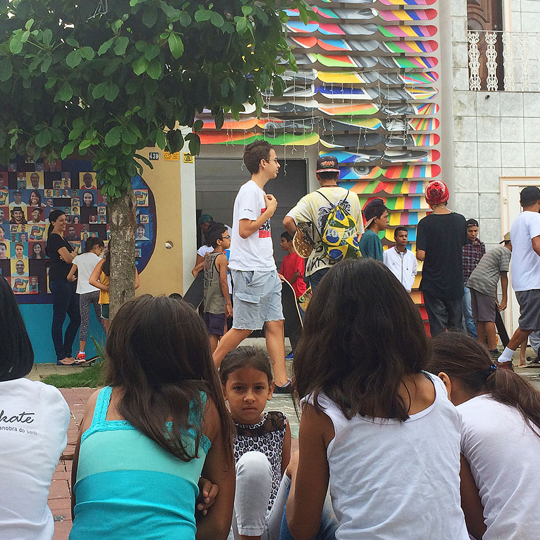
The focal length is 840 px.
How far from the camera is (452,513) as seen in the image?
7.88 feet

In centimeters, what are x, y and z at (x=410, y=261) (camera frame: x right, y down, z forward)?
(173, -10, 1043)

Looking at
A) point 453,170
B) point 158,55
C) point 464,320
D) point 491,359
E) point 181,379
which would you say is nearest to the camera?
point 181,379

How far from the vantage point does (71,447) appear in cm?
534

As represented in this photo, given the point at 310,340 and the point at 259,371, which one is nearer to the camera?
the point at 310,340

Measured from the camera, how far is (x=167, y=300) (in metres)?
2.53

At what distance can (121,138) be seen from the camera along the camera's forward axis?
27.6 ft

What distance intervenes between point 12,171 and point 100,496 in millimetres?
8576

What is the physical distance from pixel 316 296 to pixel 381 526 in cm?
70

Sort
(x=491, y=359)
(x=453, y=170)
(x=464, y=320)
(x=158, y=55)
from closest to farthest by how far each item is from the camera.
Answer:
(x=491, y=359) < (x=158, y=55) < (x=464, y=320) < (x=453, y=170)

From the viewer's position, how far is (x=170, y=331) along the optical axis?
96.7 inches

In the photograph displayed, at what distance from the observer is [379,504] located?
7.71ft

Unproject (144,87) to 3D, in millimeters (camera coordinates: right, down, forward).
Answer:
(-1233, -1795, 8250)

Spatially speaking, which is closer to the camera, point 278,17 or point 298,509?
point 298,509

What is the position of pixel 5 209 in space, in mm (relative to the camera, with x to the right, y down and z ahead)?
(-3247, -751, 10184)

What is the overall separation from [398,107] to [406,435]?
32.4 feet

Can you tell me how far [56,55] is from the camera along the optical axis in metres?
8.13

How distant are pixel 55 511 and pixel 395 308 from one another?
2.56m

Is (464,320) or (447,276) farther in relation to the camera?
(464,320)

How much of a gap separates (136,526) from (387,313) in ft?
3.06

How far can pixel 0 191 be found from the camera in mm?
10185

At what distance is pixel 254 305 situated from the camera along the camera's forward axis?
22.2 ft

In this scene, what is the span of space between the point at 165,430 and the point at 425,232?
6.56m
